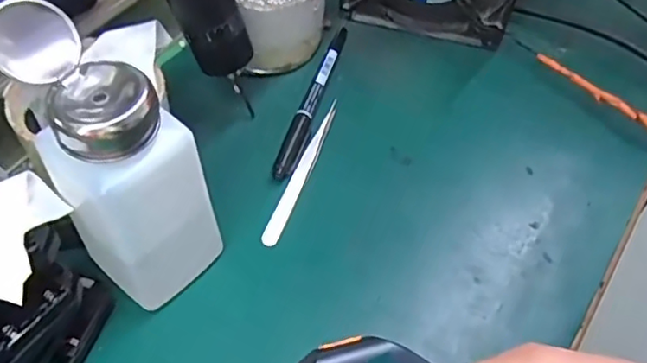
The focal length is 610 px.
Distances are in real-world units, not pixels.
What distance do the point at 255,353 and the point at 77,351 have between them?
3.33 inches

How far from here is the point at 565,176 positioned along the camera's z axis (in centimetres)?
37.7

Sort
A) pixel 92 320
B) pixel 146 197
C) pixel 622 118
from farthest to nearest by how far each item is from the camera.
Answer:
1. pixel 622 118
2. pixel 92 320
3. pixel 146 197

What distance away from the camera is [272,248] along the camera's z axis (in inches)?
13.29

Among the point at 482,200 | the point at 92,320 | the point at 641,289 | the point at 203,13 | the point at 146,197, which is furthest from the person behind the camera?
the point at 641,289

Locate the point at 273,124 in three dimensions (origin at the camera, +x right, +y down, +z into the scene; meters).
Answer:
(-0.032, -0.037, 0.394)

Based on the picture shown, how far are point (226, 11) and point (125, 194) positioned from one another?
13.8 centimetres

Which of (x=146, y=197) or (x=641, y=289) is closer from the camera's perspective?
(x=146, y=197)

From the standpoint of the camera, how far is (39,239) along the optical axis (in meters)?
0.261

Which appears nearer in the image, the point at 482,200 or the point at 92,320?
the point at 92,320

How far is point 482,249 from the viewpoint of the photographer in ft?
1.120

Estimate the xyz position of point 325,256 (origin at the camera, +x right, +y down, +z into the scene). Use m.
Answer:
(0.001, 0.041, 0.335)

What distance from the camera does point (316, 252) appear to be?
1.102 ft

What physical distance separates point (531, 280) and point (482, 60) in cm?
17.4

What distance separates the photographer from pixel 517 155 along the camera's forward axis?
0.386 metres

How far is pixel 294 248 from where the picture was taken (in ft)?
1.103

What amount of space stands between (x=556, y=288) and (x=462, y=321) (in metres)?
0.058

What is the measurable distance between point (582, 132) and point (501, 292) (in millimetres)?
141

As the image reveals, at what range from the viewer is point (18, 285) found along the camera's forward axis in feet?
0.791

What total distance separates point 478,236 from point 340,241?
80mm

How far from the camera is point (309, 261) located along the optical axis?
0.332 m

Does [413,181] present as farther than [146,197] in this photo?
Yes

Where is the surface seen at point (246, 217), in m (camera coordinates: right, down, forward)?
(-0.045, 0.021, 0.350)
